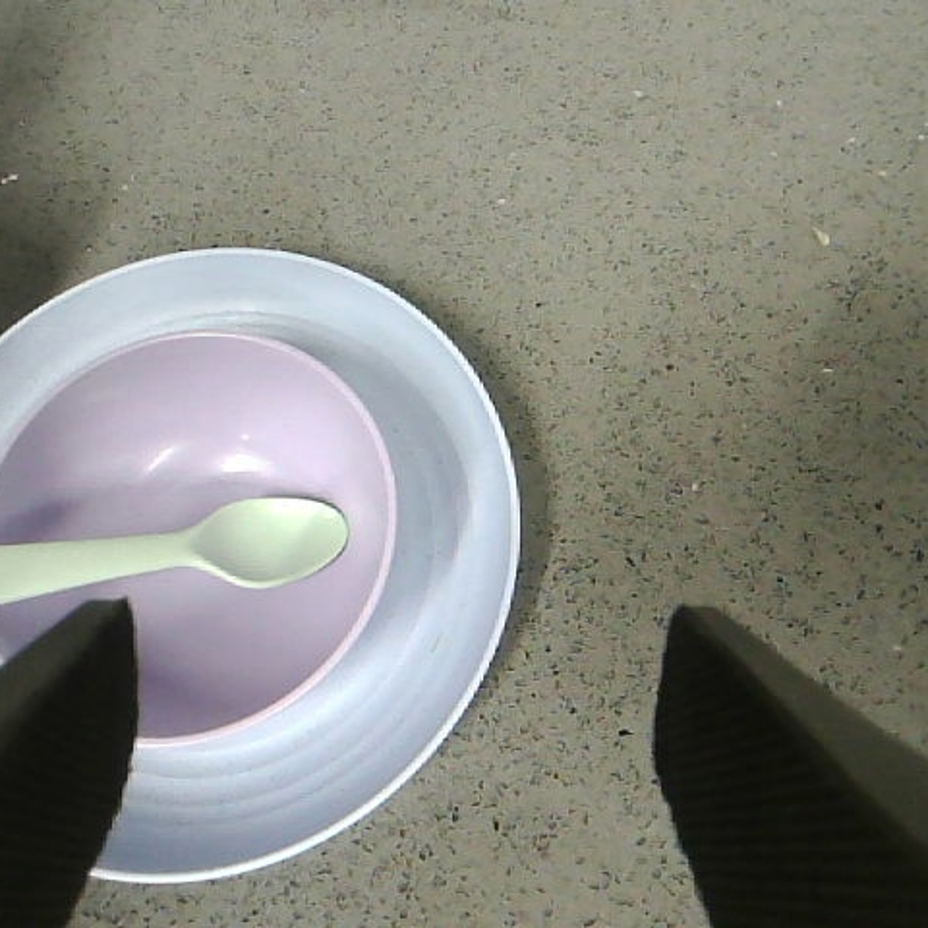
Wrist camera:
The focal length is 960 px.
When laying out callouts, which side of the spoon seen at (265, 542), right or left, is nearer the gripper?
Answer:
right
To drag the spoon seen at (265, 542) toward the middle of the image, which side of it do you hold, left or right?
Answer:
right
